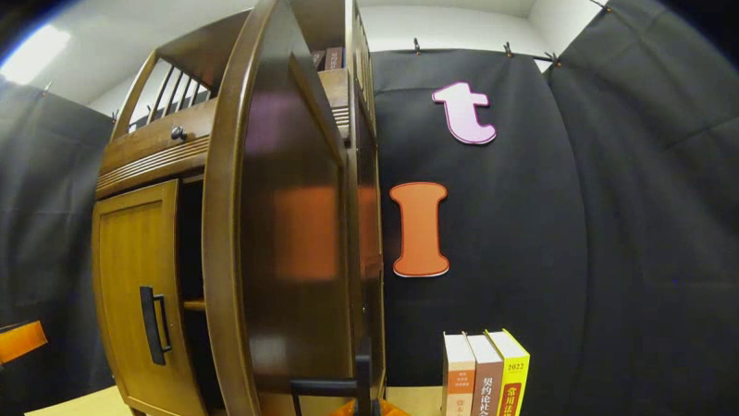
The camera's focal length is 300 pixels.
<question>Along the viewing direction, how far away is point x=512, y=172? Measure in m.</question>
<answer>0.88 m</answer>
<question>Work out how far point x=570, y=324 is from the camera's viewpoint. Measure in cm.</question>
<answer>72 cm</answer>
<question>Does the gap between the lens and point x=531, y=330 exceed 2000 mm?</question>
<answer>no</answer>
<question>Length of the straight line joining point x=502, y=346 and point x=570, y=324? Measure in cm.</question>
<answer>55 cm</answer>
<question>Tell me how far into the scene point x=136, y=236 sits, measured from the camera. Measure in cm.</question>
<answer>42 cm</answer>
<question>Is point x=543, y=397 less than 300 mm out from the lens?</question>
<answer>no</answer>
